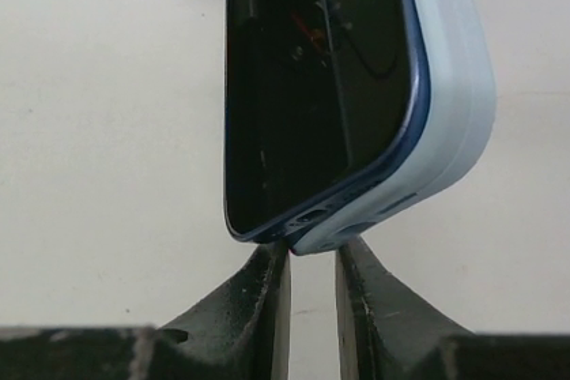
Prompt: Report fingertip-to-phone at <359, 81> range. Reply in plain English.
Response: Roughly 7.3 centimetres.

